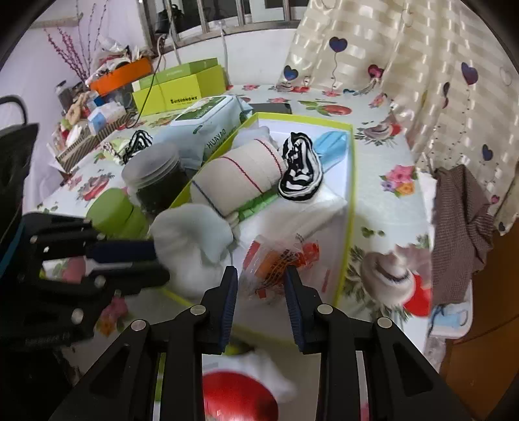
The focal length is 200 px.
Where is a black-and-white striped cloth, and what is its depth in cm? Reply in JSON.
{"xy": [300, 172], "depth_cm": 16.3}
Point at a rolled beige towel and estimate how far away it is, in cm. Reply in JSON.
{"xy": [240, 175], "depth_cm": 15.1}
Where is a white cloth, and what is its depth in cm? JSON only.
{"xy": [195, 240], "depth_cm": 13.6}
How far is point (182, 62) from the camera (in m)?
0.520
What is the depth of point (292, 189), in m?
0.160
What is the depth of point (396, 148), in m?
0.222
